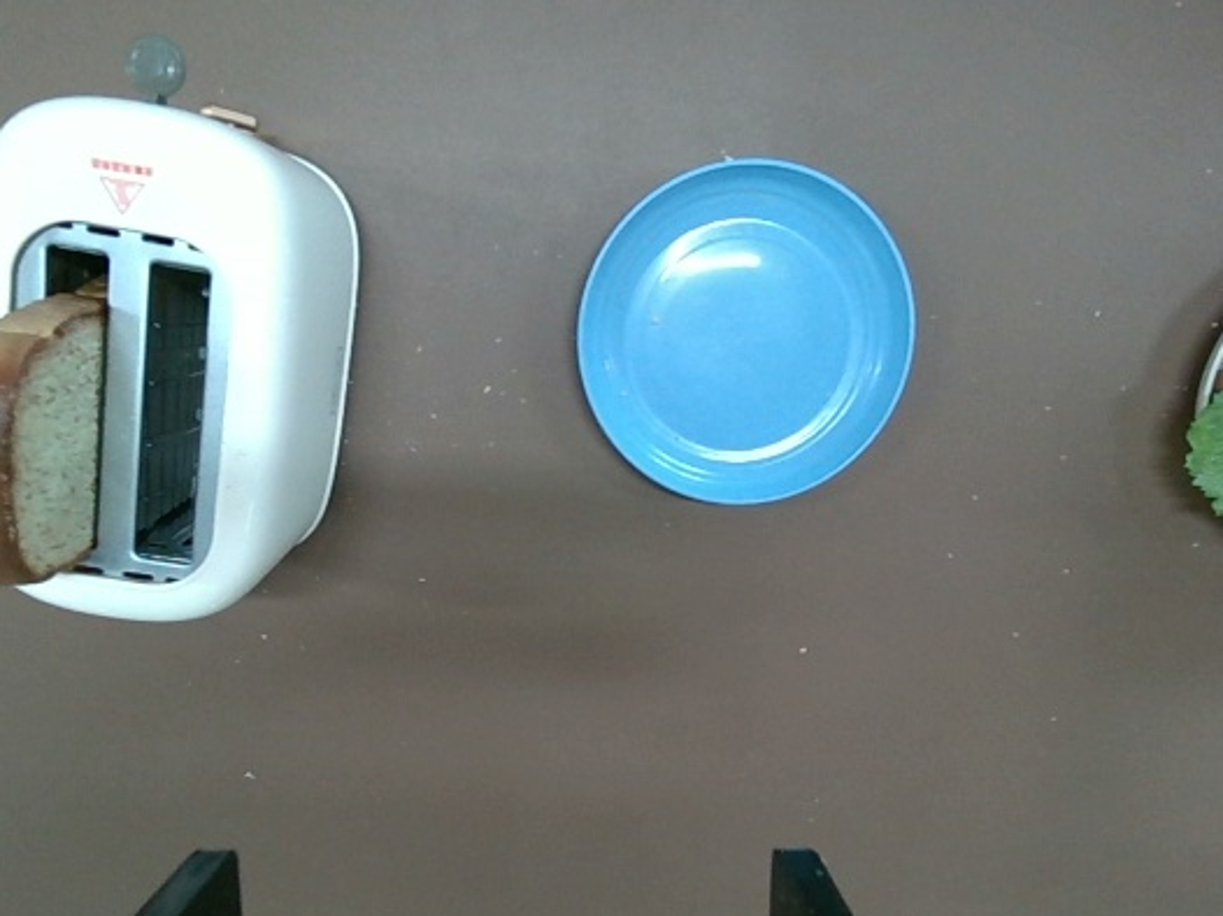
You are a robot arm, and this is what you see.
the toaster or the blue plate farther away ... blue plate
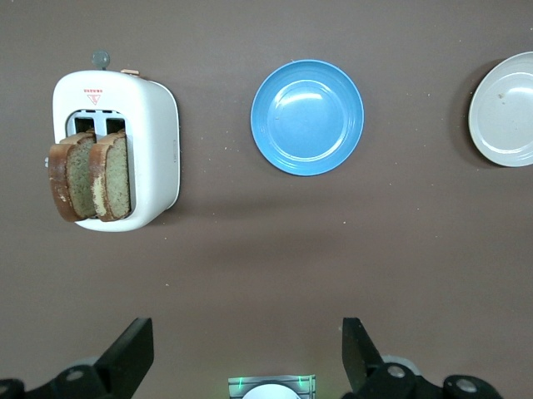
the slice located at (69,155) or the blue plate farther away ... blue plate
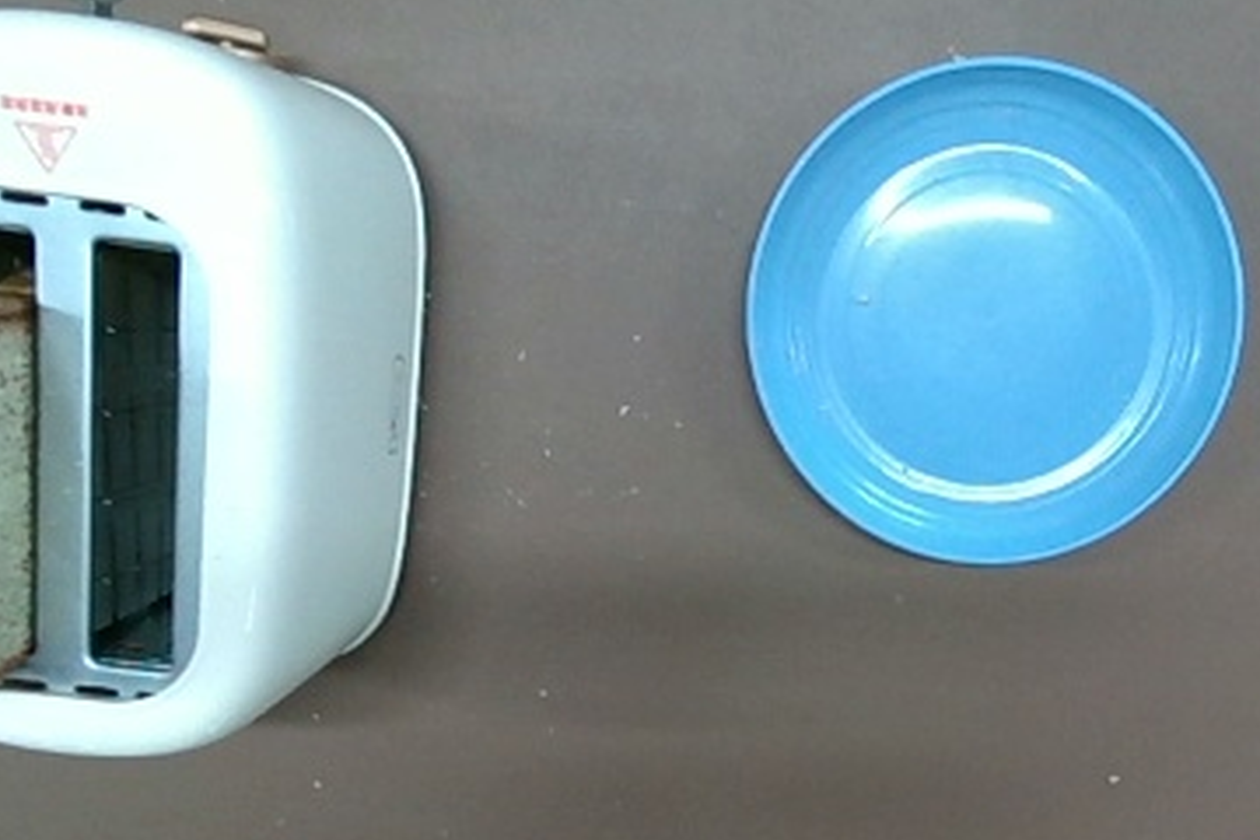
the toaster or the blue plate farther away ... blue plate
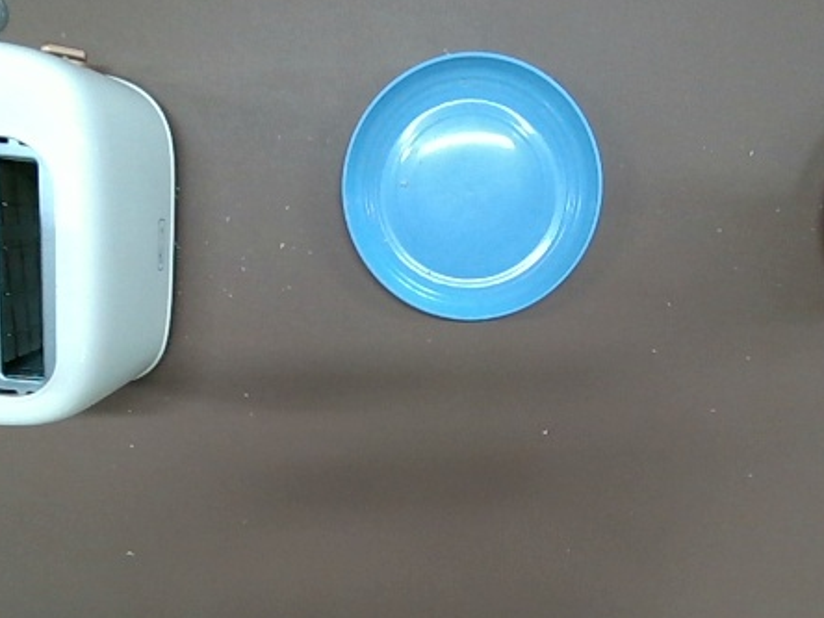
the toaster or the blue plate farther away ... blue plate
